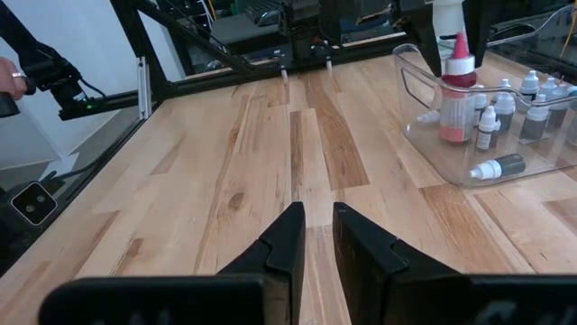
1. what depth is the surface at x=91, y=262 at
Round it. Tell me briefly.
I'd estimate 30 cm.
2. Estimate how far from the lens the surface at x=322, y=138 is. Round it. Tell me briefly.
Approximately 42 cm.
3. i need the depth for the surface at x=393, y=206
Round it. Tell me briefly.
Looks like 29 cm.
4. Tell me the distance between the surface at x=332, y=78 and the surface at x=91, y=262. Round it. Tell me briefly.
53 cm or so.
